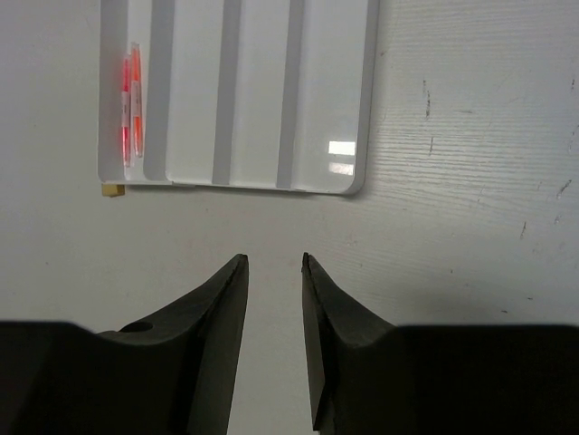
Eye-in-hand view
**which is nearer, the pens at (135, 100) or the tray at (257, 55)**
tray

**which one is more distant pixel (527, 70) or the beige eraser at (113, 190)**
beige eraser at (113, 190)

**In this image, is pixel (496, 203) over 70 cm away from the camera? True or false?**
false

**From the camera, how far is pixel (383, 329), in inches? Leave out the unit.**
3.1

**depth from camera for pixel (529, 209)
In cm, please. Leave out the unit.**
28.6

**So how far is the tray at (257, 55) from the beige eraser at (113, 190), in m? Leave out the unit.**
0.274

